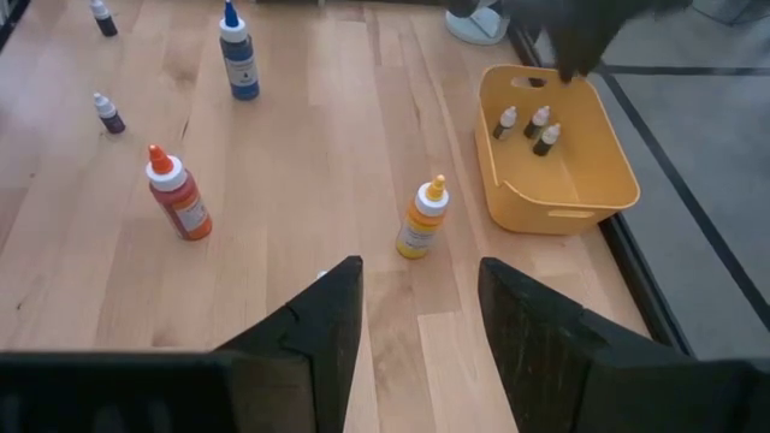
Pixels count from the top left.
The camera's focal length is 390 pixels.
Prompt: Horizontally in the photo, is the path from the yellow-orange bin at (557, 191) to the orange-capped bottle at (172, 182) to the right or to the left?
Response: Left

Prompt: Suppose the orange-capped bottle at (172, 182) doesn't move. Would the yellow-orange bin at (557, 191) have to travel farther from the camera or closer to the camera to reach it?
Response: Closer

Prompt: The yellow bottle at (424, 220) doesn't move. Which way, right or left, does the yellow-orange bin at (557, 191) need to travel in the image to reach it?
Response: Left

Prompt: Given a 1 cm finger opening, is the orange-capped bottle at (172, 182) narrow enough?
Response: No

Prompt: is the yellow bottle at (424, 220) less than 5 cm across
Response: Yes

